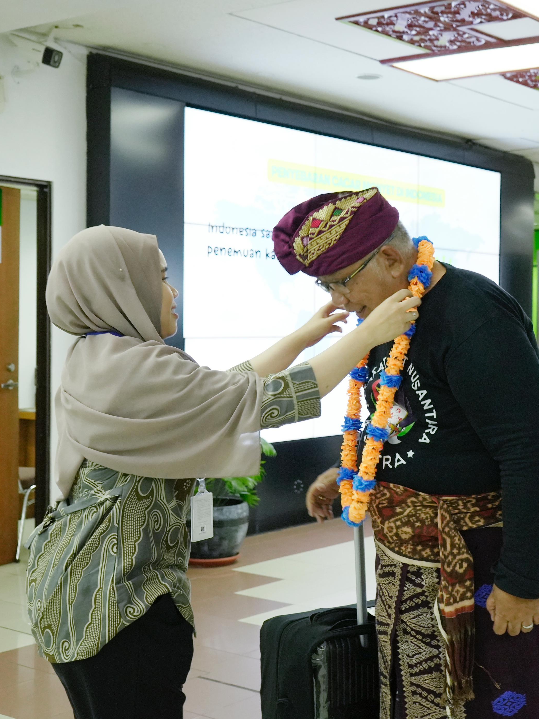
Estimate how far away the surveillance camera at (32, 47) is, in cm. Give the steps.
Endpoints: (8, 37), (63, 54)
Real span ≈ 32.6 cm
Span in pixels = √((63 − 8)² + (54 − 37)²) = 58 px
Focal length ≈ 940 px
Distance from the camera = focal length × real span / span in pixels = 940 × 32.6 / 58 = 528.3 cm
